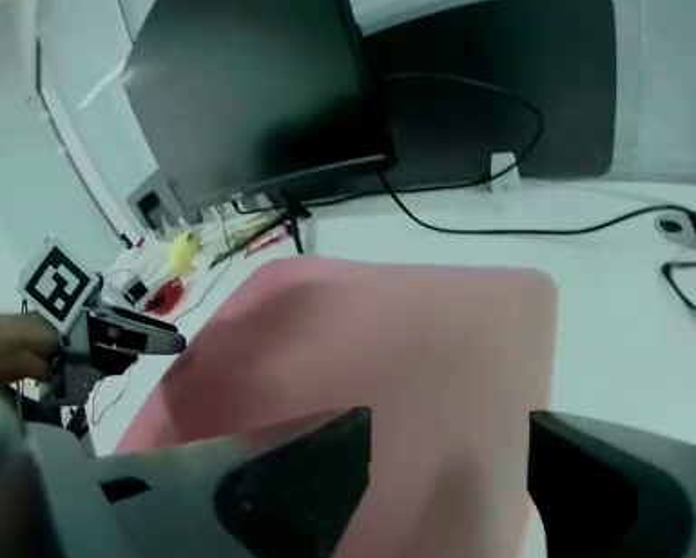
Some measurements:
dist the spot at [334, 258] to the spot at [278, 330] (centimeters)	12.5
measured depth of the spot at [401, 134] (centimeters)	38.2
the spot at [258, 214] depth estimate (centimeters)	67.5
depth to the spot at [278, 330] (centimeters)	33.4
